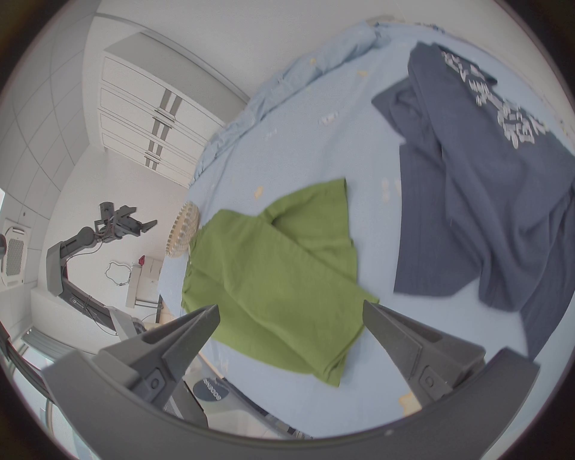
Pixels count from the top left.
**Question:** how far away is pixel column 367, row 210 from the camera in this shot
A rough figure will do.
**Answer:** Depth: 182 millimetres.

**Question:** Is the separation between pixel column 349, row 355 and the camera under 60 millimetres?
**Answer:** no

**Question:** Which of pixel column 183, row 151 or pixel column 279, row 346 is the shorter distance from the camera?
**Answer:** It's pixel column 279, row 346.

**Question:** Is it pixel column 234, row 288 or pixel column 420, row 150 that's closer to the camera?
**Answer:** Pixel column 420, row 150.

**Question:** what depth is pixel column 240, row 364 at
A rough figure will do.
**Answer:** Somewhere near 221 millimetres.

